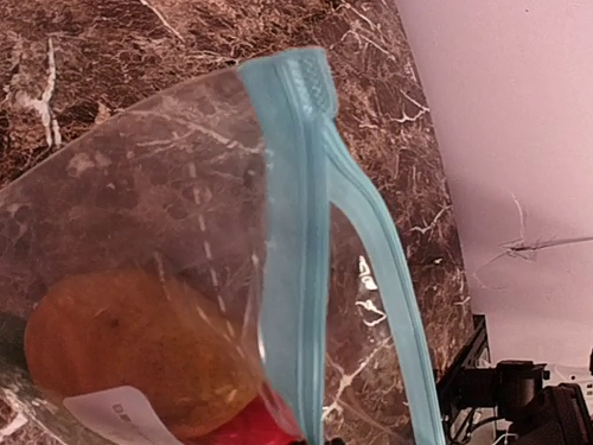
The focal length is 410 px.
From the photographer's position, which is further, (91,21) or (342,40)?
(342,40)

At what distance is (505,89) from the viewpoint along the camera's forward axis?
2.140ft

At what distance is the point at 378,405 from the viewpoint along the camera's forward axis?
0.389 m

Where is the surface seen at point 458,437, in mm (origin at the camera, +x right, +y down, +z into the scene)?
(251, 331, 535)

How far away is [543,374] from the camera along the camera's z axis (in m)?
0.454

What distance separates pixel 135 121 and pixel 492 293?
709 millimetres

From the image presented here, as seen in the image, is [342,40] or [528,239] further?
[528,239]

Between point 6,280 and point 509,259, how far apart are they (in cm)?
76.0

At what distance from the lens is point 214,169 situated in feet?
0.942

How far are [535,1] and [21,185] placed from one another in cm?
80.7

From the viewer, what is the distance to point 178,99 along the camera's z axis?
0.271 m

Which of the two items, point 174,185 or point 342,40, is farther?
point 342,40

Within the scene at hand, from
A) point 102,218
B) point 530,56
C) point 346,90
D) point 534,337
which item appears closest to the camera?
point 102,218

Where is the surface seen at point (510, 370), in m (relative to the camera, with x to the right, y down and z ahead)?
(0.302, 0.207, 0.492)

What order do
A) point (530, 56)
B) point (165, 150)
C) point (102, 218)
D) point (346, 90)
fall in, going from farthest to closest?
point (530, 56) > point (346, 90) > point (165, 150) > point (102, 218)

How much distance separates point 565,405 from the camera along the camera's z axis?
0.572 ft

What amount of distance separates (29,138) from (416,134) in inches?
21.19

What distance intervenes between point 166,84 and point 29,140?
0.108 metres

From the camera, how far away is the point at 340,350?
1.181 ft

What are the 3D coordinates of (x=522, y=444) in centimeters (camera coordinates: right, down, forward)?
(11.4, 11.1, 16.2)

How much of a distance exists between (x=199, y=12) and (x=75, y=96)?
5.54 inches

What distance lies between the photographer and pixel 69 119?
0.676 ft

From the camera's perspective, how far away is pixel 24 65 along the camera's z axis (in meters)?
0.186
